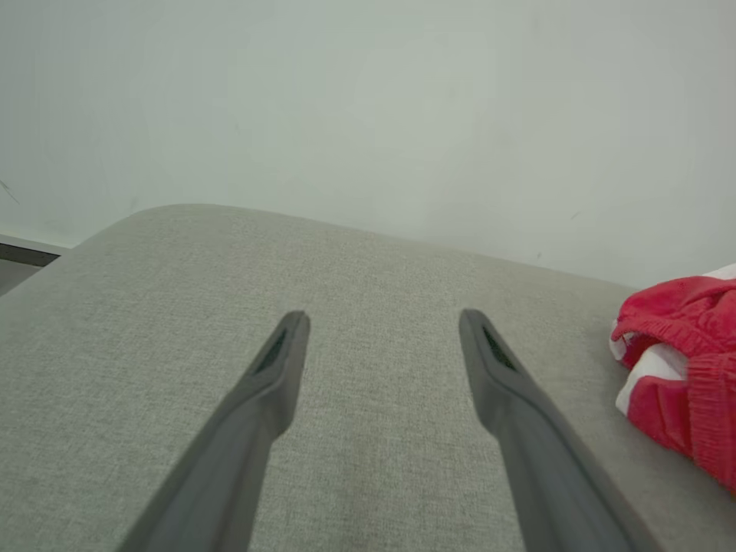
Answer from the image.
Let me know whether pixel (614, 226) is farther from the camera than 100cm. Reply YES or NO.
NO.
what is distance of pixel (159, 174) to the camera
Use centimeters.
64.7cm.
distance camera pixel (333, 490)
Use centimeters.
16.2cm.
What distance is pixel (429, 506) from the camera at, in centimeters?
16.2cm.
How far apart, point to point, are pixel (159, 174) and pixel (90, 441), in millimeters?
591mm.
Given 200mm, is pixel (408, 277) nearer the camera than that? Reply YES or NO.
NO.
